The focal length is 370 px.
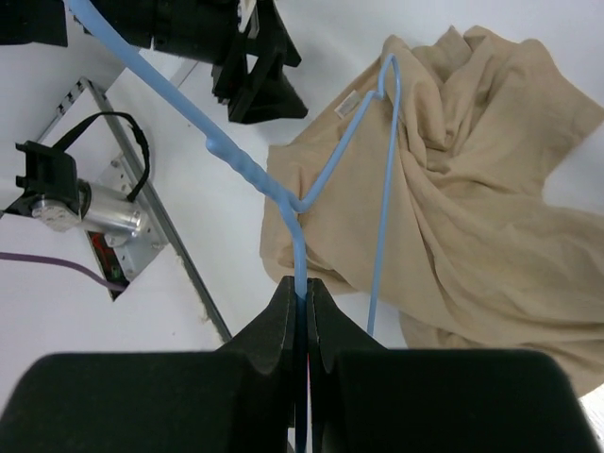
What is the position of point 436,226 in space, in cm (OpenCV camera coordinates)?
(10.8, -0.4, 31.4)

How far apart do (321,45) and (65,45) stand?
0.974ft

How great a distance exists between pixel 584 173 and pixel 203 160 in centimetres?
43.7

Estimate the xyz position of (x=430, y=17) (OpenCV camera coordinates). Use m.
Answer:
(0.136, -0.238, 0.409)

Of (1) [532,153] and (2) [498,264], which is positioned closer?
(2) [498,264]

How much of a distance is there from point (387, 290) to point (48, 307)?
1.878 ft

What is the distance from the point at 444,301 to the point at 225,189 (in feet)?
1.023

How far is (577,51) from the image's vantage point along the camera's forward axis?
0.336 metres

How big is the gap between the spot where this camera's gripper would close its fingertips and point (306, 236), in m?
0.242

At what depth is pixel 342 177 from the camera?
0.383 m

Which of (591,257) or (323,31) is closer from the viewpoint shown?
(591,257)

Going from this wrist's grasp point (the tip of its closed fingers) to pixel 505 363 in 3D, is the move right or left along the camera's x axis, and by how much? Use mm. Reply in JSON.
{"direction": "right", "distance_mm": 20}

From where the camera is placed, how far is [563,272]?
10.68 inches

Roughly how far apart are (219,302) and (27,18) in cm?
32.2

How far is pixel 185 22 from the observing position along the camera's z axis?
0.288 m

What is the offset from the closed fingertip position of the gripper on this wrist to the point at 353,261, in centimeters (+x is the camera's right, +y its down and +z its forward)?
(4.3, 0.6, 19.1)

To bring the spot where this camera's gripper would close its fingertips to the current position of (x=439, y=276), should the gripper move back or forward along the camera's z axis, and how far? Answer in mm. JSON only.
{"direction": "forward", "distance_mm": 154}

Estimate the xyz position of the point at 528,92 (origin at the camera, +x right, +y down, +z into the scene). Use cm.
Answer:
(20.2, -12.8, 33.7)

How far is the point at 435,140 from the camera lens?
0.337 metres

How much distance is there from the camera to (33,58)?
0.657m

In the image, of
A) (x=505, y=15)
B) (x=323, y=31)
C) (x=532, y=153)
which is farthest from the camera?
(x=323, y=31)

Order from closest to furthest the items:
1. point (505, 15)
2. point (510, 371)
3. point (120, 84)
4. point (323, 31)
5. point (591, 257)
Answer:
point (510, 371) < point (591, 257) < point (505, 15) < point (323, 31) < point (120, 84)

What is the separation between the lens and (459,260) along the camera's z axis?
0.301 metres

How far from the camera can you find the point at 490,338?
286 mm

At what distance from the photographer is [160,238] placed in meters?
0.515

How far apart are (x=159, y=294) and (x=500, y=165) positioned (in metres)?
0.431

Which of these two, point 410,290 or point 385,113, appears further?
point 385,113
